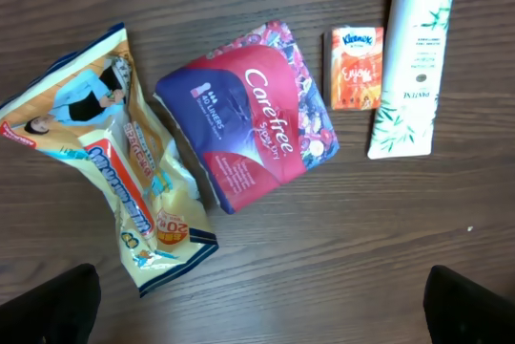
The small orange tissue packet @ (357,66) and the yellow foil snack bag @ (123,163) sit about 22.6 centimeters from each other.
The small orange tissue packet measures 5.6 centimeters across.
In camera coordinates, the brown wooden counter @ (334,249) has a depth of 36.6 centimeters.
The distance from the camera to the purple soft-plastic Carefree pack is 25.7 centimeters.
